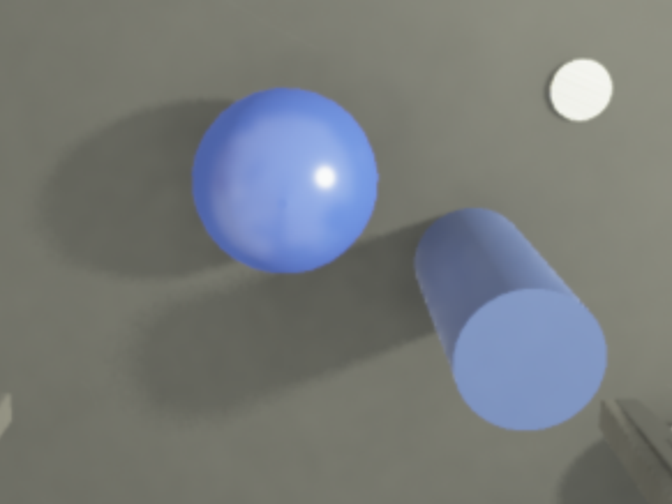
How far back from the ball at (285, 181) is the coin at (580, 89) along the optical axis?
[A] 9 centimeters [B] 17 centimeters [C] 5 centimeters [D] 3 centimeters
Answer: [C] 5 centimeters
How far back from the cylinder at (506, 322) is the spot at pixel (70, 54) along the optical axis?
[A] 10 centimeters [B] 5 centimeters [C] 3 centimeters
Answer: [B] 5 centimeters
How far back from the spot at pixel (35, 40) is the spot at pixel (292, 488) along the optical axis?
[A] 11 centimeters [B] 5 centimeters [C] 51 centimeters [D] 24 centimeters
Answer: [B] 5 centimeters
